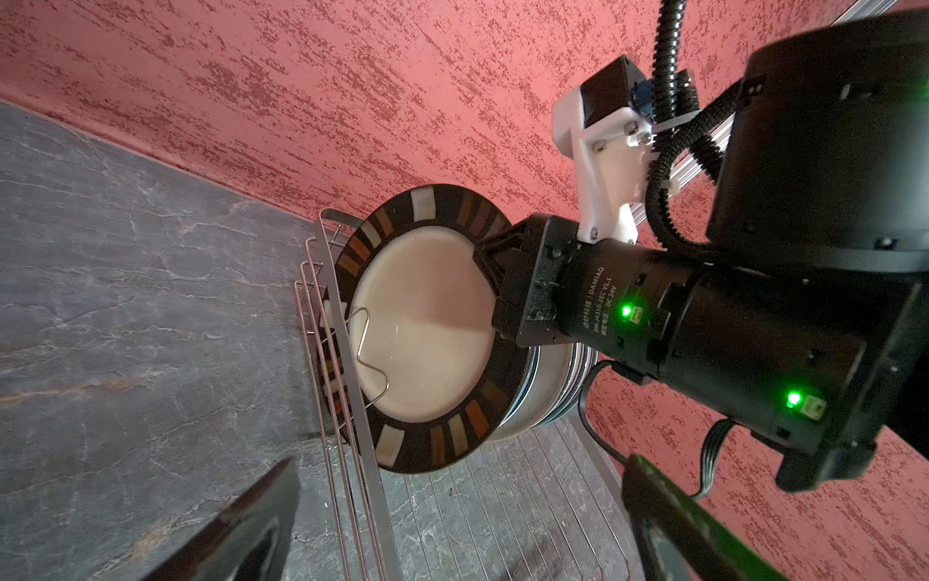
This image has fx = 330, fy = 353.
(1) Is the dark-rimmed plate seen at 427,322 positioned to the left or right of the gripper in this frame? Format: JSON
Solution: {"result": "left"}
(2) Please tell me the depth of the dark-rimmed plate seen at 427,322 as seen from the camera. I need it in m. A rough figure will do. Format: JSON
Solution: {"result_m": 0.28}
